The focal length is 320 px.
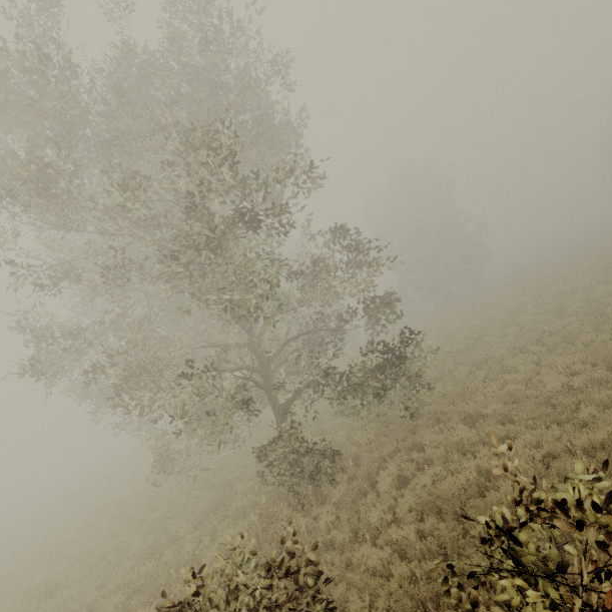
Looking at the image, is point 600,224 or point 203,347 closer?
point 203,347

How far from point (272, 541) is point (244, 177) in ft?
32.9

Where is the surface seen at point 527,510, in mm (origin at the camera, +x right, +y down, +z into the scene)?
(1962, 1813, 2884)

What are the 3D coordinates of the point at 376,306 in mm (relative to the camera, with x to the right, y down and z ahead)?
(2788, -6, 12839)

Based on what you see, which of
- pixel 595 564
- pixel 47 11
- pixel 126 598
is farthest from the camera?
pixel 126 598

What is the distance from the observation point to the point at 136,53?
1000 centimetres

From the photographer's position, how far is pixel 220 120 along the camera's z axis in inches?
250

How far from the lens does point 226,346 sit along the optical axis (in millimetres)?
13217

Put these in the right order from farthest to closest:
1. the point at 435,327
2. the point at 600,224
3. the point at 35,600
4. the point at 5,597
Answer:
1. the point at 600,224
2. the point at 435,327
3. the point at 5,597
4. the point at 35,600

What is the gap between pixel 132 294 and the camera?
1359cm

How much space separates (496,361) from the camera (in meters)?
13.2

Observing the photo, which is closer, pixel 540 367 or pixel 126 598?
pixel 126 598

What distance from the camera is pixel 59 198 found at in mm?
8170

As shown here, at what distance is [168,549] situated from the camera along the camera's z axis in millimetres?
10630

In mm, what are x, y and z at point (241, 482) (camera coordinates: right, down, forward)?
(-2744, 7496, 13703)

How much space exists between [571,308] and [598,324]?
3212 mm

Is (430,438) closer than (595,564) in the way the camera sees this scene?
No

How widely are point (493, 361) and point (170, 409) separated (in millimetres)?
18998

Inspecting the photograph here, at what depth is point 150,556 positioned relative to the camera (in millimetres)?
10800

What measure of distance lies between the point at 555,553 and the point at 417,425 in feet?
33.3

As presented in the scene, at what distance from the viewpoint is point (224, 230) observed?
7.35m
